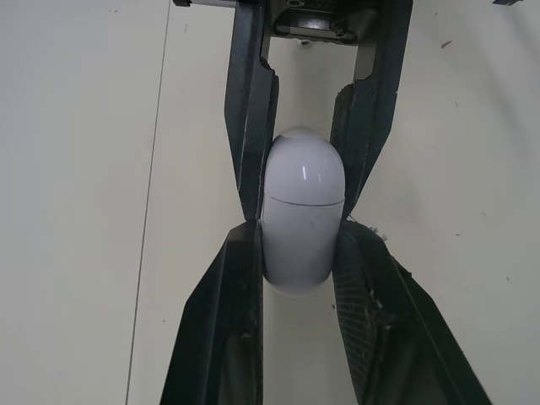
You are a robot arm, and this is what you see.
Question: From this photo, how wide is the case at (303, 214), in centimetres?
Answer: about 2.0 cm

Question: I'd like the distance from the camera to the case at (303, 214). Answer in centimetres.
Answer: about 7.9 cm

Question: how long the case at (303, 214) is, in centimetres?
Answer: about 4.1 cm

